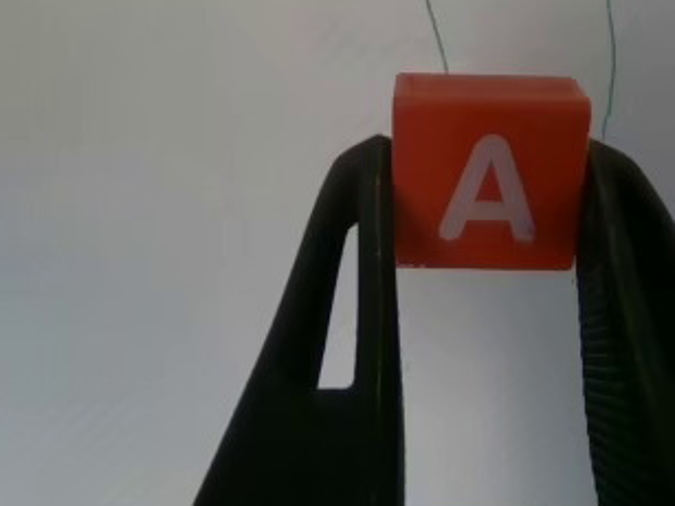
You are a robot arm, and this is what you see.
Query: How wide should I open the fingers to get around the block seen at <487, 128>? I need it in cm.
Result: 3.0 centimeters.
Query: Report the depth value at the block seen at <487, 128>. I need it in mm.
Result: 108 millimeters.
